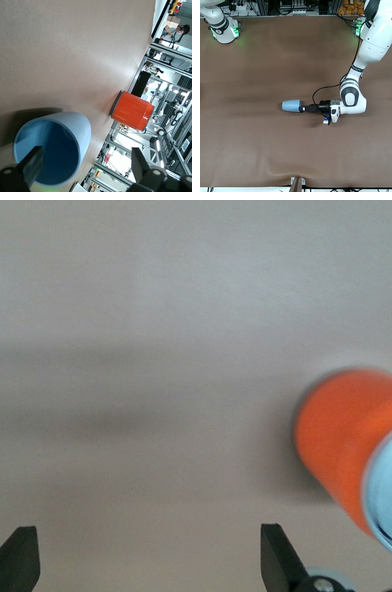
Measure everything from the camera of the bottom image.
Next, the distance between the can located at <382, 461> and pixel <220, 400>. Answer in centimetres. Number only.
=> 24.7
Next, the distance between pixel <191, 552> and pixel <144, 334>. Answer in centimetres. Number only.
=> 36.6
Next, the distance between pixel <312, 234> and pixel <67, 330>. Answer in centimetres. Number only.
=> 36.8
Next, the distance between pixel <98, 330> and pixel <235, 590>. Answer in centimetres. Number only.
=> 48.8
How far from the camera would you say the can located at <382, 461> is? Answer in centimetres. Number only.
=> 37.9
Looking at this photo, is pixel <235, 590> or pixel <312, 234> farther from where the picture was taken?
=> pixel <235, 590>
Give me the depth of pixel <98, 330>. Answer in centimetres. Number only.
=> 53.9
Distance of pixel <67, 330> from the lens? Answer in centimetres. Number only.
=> 53.8
